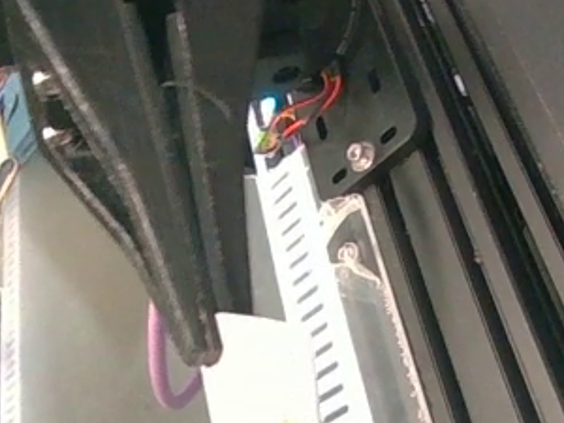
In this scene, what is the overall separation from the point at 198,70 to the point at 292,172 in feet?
0.934

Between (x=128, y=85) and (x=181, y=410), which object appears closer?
(x=128, y=85)

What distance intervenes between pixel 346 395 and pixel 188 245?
23.7 cm

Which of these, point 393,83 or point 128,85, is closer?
point 128,85

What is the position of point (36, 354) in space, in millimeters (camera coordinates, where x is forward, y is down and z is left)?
(639, 125, 213)

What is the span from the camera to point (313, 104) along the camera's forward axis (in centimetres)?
40.8

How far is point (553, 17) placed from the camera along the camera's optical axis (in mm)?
316

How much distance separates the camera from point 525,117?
314mm

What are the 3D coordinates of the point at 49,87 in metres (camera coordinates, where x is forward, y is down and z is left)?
(0.156, -0.026, 0.049)

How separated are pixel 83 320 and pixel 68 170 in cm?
44.4

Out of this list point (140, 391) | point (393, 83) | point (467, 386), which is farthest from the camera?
point (140, 391)

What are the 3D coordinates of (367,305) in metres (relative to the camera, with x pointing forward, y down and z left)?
(0.350, 0.045, -0.041)

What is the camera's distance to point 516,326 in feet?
0.946

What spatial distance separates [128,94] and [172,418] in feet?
1.182

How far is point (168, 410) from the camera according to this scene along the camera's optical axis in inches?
18.18

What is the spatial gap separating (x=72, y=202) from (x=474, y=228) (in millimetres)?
438

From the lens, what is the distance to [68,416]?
565 mm

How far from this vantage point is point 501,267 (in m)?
0.300

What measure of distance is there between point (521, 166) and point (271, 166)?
16.4 centimetres

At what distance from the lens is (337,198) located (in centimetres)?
37.9

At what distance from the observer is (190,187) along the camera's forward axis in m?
0.133

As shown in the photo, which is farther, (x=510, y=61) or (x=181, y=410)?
(x=181, y=410)

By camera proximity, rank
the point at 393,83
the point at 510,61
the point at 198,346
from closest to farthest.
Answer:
1. the point at 198,346
2. the point at 510,61
3. the point at 393,83
